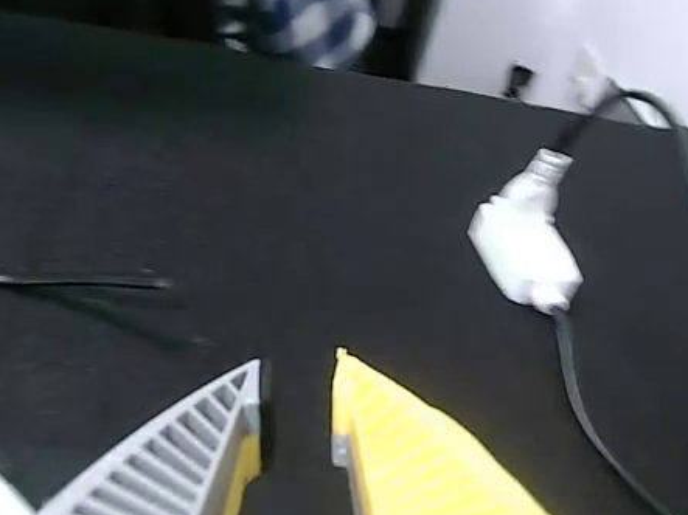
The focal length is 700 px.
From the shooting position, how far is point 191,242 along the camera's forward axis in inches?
11.58

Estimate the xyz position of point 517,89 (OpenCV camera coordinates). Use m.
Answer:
(0.403, -0.392, 1.670)

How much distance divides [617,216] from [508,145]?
72mm

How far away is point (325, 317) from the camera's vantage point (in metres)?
0.281

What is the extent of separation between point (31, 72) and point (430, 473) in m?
0.337

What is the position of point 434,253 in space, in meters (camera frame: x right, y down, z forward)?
(0.041, -0.002, 0.325)

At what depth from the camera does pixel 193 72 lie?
0.394 m

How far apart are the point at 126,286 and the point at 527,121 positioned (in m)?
0.274

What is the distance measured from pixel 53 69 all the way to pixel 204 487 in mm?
330

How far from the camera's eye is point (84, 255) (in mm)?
276

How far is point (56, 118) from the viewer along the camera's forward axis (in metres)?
0.335

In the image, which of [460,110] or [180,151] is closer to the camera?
[180,151]

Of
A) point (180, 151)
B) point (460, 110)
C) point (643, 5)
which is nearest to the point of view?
point (180, 151)

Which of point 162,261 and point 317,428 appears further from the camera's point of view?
point 162,261

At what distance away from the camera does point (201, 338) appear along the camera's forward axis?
0.849 ft

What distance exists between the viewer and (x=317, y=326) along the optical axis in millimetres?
276

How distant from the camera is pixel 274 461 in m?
0.229

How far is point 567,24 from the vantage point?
1.553 meters

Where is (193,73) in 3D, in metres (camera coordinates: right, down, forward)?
(-0.085, -0.103, 0.392)

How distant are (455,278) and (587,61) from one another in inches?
51.24

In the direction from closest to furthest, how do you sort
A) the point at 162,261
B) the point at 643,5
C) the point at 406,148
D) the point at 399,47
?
the point at 162,261, the point at 406,148, the point at 643,5, the point at 399,47

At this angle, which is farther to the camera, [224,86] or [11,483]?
[224,86]

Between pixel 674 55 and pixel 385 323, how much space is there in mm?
1136
